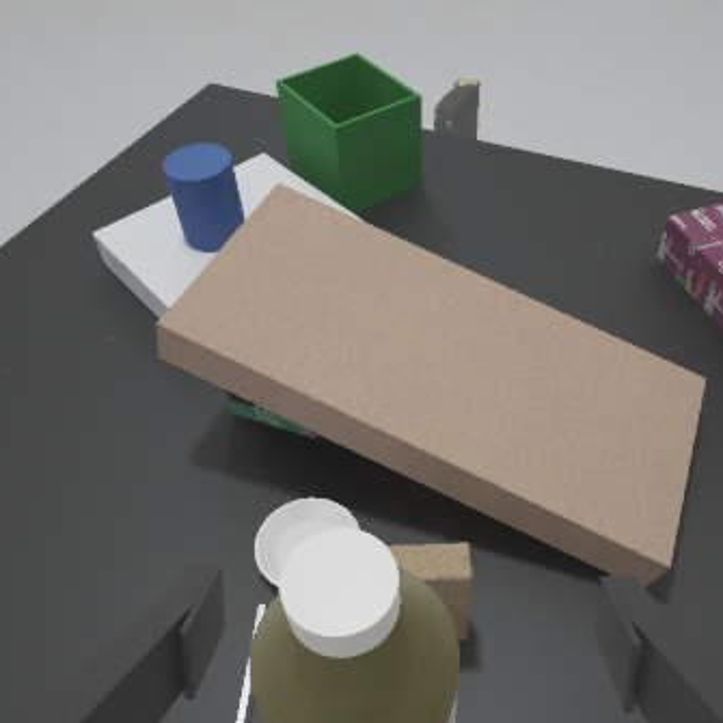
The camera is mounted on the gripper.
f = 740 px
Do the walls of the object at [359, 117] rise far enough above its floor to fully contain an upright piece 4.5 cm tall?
yep

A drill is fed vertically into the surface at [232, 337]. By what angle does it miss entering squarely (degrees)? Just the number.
16

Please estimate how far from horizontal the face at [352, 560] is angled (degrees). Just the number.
0

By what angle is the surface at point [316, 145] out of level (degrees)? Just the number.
90

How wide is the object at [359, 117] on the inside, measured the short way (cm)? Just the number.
6.4

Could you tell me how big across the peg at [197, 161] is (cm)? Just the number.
4.2

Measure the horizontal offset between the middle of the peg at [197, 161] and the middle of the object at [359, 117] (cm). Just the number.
13.5

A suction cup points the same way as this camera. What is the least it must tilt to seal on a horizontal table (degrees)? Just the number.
44

